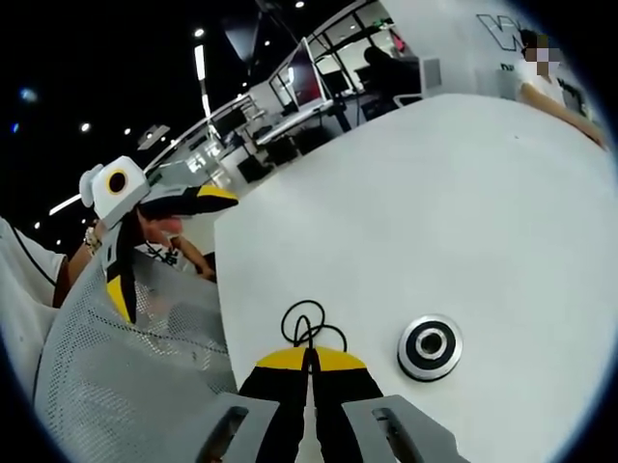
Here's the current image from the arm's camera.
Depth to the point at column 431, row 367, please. 8.5cm.
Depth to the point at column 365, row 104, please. 156.7cm.
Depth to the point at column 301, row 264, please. 22.6cm.
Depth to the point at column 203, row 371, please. 16.6cm.
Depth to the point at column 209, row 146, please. 423.1cm.
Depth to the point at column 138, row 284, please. 18.5cm.
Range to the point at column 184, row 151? 407.6cm.
